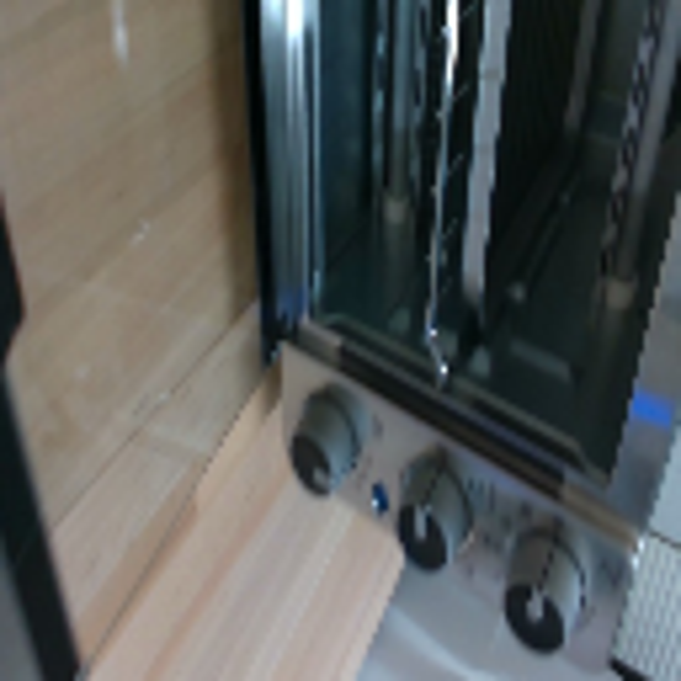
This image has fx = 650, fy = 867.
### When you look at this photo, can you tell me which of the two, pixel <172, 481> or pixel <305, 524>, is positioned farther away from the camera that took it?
That would be pixel <305, 524>.

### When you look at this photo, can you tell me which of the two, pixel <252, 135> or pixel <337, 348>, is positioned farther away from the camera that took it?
That would be pixel <337, 348>.

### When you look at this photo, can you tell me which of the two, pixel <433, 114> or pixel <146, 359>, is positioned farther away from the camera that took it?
That would be pixel <433, 114>.

